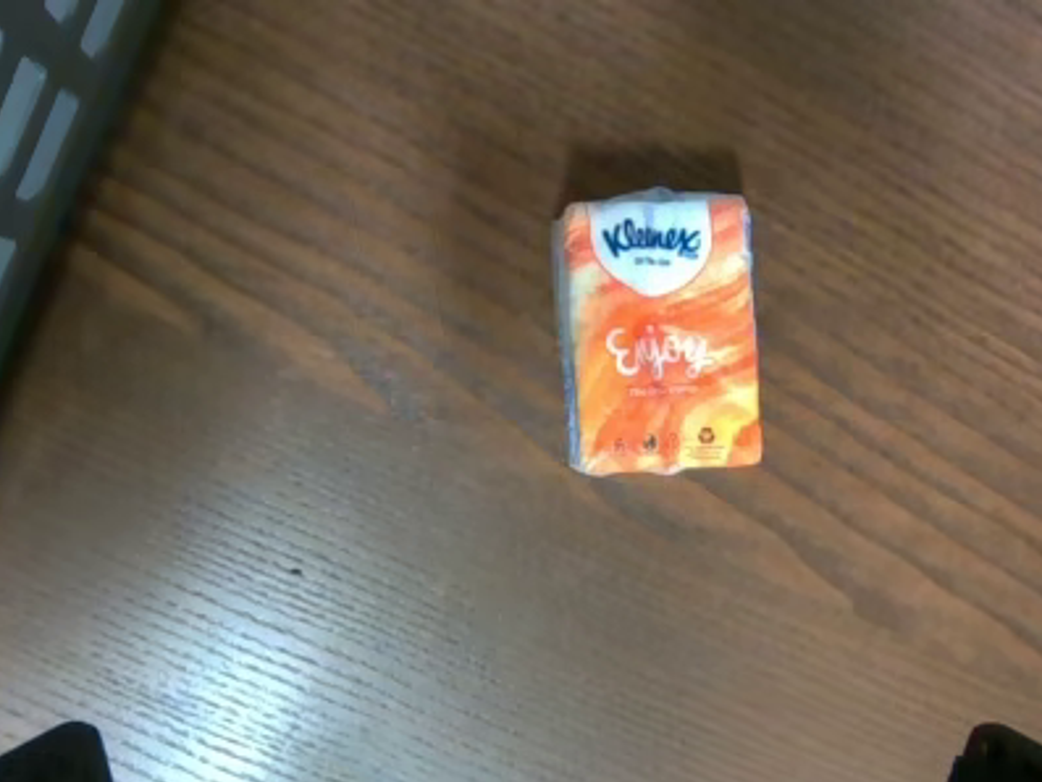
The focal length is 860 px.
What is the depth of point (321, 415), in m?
0.25
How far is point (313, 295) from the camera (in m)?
0.25
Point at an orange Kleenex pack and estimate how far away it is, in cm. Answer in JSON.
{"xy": [654, 247], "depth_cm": 22.9}
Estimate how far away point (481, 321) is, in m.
0.26
